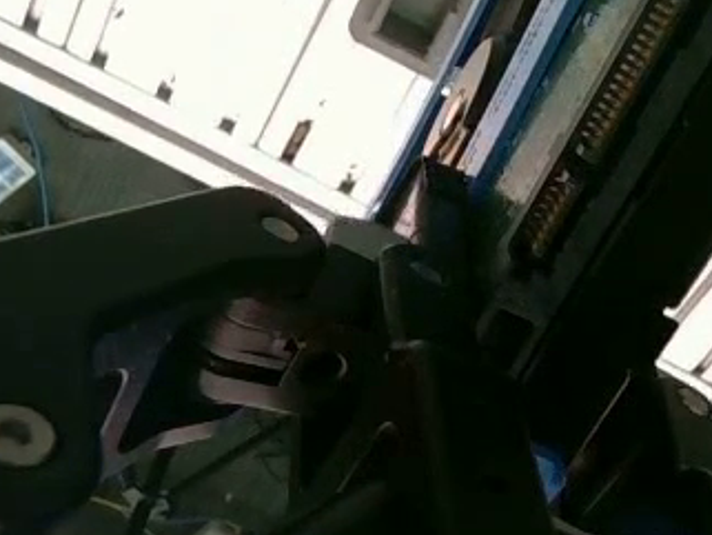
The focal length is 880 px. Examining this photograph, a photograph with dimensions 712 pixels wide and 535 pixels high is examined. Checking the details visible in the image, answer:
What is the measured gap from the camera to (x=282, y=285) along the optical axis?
0.356ft

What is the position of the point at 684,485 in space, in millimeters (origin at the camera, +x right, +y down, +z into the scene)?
(39, 26, 100)

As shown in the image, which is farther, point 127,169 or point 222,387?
point 127,169

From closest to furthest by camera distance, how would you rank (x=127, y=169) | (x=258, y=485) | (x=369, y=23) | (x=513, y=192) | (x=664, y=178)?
(x=664, y=178) → (x=513, y=192) → (x=369, y=23) → (x=127, y=169) → (x=258, y=485)

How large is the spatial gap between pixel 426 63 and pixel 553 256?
1.323 ft

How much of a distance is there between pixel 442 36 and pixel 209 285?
0.42 m

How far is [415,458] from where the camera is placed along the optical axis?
0.08 meters

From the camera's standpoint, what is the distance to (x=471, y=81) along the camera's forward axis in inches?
7.46

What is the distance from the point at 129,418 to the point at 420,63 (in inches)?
16.84

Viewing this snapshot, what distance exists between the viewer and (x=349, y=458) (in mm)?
97

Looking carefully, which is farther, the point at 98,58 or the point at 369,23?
the point at 98,58

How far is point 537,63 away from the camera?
0.473 ft

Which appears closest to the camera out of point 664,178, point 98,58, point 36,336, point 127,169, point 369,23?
point 36,336

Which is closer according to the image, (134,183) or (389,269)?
(389,269)

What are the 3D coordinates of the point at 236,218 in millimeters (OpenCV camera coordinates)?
(-14, -6, 110)

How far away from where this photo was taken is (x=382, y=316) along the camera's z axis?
110 millimetres

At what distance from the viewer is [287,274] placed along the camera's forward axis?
0.355 ft

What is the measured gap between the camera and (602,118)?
111 mm

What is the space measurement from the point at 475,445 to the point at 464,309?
3.1cm

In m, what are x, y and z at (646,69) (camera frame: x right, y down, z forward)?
(0.036, -0.024, 0.106)

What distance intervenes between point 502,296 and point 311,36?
1.394ft

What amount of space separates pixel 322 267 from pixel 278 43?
428mm

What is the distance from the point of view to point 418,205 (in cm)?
14.9
